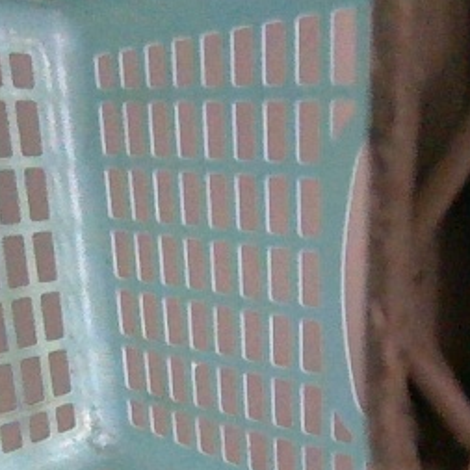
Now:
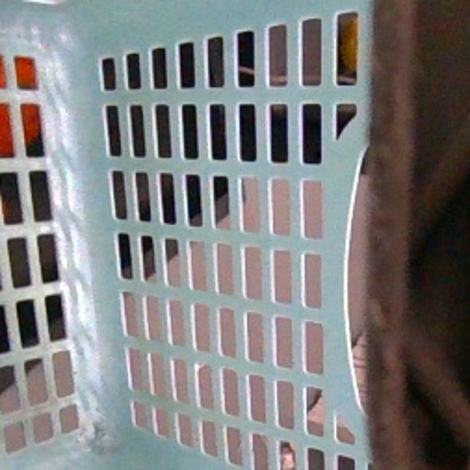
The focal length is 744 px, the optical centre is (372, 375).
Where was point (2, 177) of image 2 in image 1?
out of view
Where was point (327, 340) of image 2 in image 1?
[325, 339]
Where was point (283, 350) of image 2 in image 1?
[280, 348]
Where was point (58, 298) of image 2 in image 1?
[55, 296]
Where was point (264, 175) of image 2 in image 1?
[261, 173]
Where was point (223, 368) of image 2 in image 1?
[221, 367]
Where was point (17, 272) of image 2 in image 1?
[13, 270]
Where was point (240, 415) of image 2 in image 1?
[237, 413]
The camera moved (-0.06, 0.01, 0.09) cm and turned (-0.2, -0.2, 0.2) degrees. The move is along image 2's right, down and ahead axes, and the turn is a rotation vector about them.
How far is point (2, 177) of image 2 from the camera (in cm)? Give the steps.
Same point in image 1: out of view, so can't triangulate
Depth by eye ≈ 30.6 cm
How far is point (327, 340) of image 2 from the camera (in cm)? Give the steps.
Same point in image 1: (325, 339)
Lens distortion: small
Without the rotation = (325, 339) rotated by (0.2, 0.2, -0.2) degrees = (327, 337)
Disparity in y = 337 - 340 = -3 px, too small to triangulate
Depth by eye ≈ 28.2 cm
